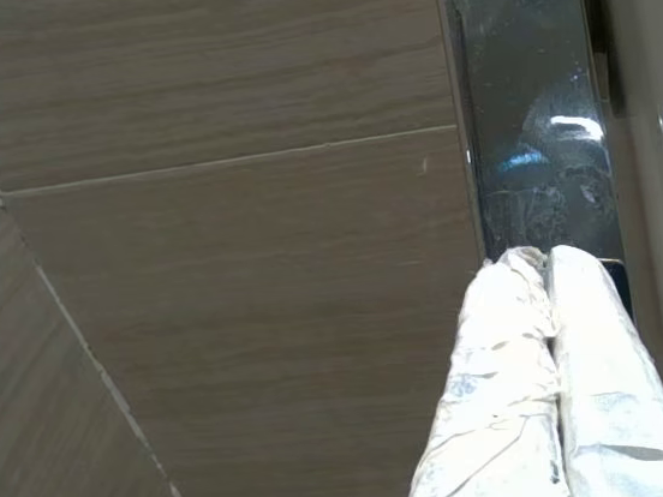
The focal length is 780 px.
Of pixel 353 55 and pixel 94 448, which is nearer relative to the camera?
pixel 353 55

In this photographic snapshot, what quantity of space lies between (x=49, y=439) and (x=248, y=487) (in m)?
0.15

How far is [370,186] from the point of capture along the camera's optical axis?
0.39 m

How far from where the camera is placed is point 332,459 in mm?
534

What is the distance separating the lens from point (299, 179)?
0.39m

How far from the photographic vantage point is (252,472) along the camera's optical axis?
0.55 metres

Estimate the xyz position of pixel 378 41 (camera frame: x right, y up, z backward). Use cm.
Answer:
(2.1, 8.7, -34.1)

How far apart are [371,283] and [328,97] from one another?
0.11m

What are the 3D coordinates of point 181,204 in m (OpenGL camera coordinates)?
(-0.071, 0.020, -0.403)

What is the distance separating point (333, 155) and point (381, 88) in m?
0.04

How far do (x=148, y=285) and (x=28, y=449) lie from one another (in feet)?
0.37

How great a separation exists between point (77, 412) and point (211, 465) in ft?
0.32

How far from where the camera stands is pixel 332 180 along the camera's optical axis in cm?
38.8

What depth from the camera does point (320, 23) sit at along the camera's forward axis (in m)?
0.34

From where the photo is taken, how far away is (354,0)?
0.33 m

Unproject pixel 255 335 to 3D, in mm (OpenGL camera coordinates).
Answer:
(-42, -51, -462)

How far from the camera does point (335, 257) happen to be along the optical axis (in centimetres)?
41.9

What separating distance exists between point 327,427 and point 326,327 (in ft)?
0.31

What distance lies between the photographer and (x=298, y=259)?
42.1 cm

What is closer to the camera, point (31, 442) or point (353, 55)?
point (353, 55)
